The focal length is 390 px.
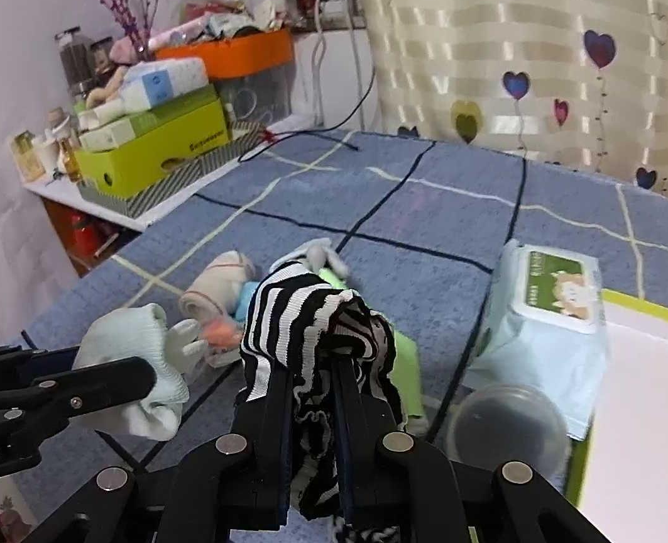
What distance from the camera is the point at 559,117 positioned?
54.7cm

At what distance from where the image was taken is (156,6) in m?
0.723

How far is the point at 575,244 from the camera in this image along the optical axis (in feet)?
1.269

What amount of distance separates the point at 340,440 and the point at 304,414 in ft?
0.089

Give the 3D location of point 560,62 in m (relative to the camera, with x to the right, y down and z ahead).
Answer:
(0.383, -0.341, 0.493)

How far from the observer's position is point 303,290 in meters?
0.122

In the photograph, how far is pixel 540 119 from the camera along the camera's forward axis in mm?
544

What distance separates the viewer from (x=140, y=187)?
0.584 meters

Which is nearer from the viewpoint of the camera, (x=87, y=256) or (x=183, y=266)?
(x=183, y=266)

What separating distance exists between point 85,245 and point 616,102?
1.314 meters

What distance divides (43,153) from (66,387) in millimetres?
1040

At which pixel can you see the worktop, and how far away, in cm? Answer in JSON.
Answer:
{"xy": [548, 218], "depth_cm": 43.0}

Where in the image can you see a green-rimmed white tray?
(655, 444)

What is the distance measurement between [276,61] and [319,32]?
0.115 metres

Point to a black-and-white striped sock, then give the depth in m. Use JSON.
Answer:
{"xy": [309, 324], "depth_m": 0.109}

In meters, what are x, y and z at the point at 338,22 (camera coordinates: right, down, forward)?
(0.018, -0.523, 0.697)

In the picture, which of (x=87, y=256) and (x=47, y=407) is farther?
(x=87, y=256)

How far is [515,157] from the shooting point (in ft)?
1.836

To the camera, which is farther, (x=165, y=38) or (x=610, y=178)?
(x=165, y=38)

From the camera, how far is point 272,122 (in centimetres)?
82.5
